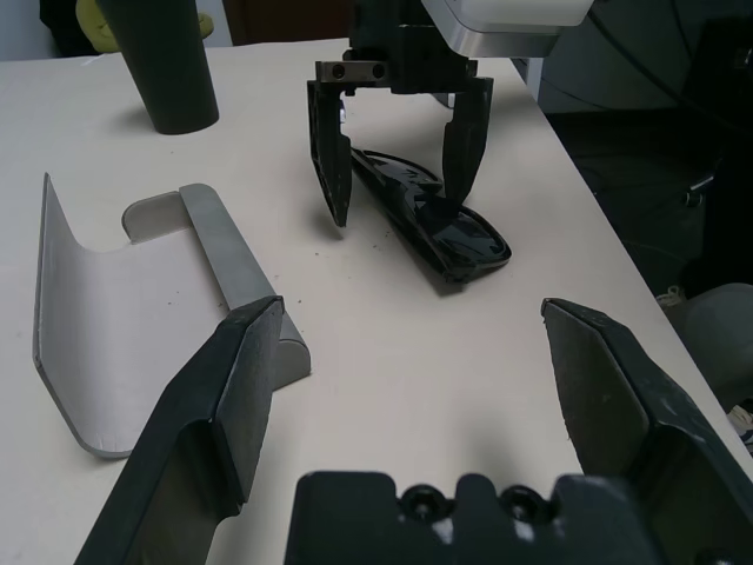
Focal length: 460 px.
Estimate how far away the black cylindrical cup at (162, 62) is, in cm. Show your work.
Real size ~ 6.4 cm
Edges: (130, 69), (205, 53)
Size in the image = sqrt((205 - 130)**2 + (69 - 53)**2) = 77 px
Distance from the camera = focal length * real size / size in the image = 460 * 6.4 / 77 = 38.2 cm
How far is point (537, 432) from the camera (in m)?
0.17
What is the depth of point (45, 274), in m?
0.18
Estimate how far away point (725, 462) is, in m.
0.07
